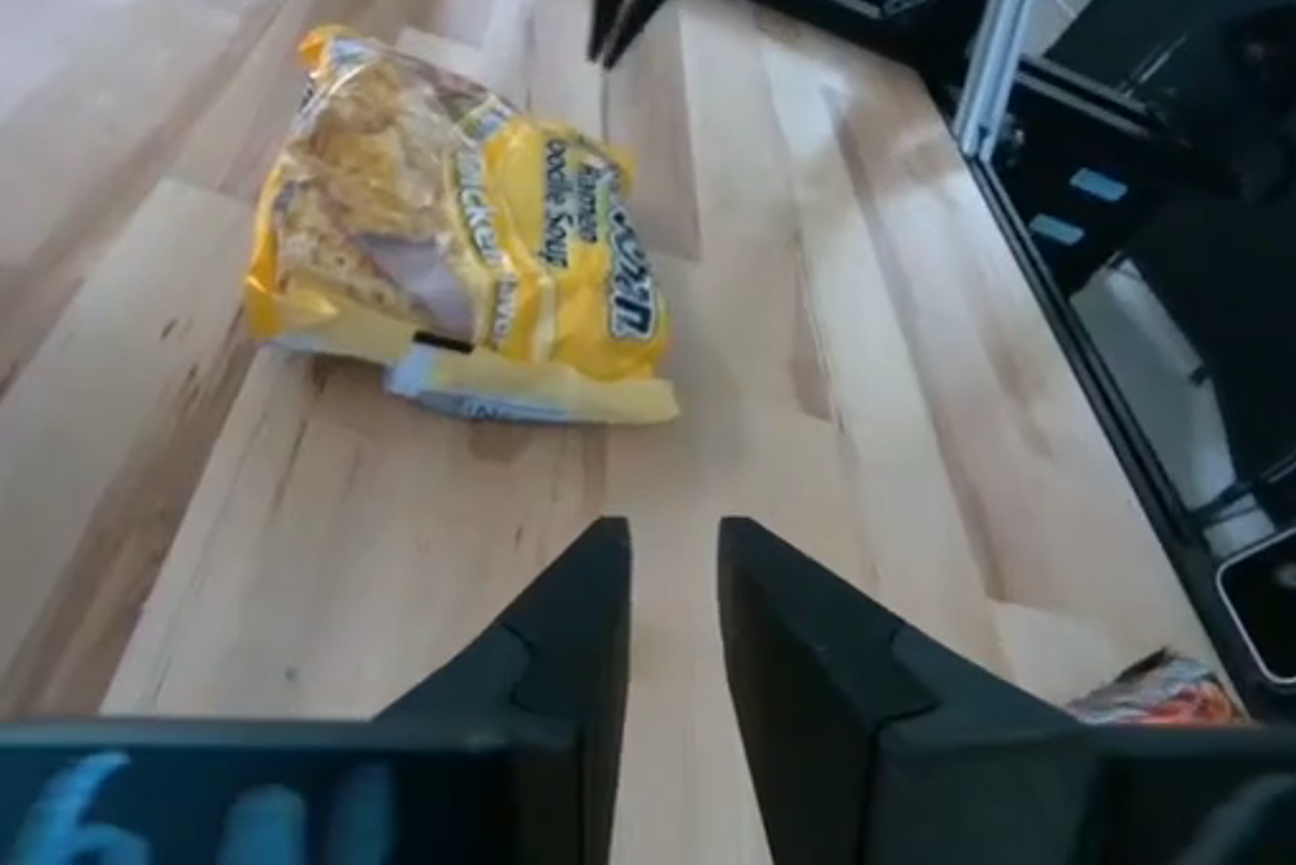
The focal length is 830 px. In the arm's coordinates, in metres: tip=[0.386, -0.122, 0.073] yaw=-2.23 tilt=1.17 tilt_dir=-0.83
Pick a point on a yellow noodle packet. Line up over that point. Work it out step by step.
Yellow noodle packet: at (457, 232)
Where the gripper would land: (512, 783)
Gap right in the picture ≈ -0.037 m
Gap up in the picture ≈ 0.112 m
Picture right, in the arm's axes = (cos(yaw), sin(yaw)) = (cos(-2.23), sin(-2.23)) = (-0.612, -0.790)
Picture up, in the arm's axes = (-sin(yaw), cos(yaw)) = (0.790, -0.612)
Move = gap right × picture right + gap up × picture up = -0.037 × (-0.612, -0.790) + 0.112 × (0.790, -0.612) = (0.111, -0.039) m
New position = tip + move = (0.386, -0.122) + (0.111, -0.039) = (0.497, -0.161) m
Distance to move = √(0.111² + (-0.039)²) = 0.118 m
Lined up before the move (within 0.02 m)? 0.118 ≥ 0.02, so no
